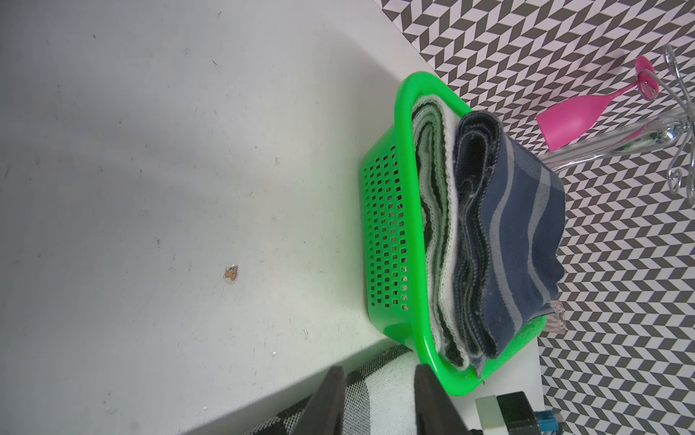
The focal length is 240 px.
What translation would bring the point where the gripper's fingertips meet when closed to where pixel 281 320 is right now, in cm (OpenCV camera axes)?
(-6.3, 2.5, 10.8)

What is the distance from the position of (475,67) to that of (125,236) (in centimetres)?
59.1

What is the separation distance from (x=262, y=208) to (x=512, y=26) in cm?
49.9

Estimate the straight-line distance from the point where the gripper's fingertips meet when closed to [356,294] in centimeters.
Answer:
16.9

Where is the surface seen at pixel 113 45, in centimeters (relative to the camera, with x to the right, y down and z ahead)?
(-15.0, -10.3, 14.9)

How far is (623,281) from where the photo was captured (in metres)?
0.607

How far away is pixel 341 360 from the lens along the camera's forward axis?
23.9 cm

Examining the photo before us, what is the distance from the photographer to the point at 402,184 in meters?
0.196

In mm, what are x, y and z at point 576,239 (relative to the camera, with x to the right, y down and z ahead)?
(621, 40, 689)

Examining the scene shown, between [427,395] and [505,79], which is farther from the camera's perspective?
[505,79]

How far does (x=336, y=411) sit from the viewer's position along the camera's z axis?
7.0 cm

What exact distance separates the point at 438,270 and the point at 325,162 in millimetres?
150

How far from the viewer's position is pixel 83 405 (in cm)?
12.5

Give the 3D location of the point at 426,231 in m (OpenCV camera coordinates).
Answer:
(0.062, 0.006, 0.217)

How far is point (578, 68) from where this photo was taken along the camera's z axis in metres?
0.477

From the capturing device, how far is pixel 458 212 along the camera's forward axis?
0.213m

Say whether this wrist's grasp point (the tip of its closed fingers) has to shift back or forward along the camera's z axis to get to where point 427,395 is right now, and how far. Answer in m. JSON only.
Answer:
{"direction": "back", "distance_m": 0.022}

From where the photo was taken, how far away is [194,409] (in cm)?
15.4

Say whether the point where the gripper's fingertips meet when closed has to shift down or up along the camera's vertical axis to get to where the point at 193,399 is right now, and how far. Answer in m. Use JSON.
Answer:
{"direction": "down", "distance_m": 0.054}

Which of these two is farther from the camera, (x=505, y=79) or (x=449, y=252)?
(x=505, y=79)

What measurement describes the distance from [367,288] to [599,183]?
80.5 cm

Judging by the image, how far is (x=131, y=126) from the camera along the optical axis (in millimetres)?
151

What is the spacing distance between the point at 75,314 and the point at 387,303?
201mm

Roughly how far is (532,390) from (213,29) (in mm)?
862

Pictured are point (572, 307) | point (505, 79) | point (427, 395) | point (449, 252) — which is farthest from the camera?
point (572, 307)

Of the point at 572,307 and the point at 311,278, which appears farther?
the point at 572,307

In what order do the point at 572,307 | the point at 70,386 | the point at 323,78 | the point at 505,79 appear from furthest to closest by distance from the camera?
the point at 572,307 > the point at 505,79 > the point at 323,78 > the point at 70,386
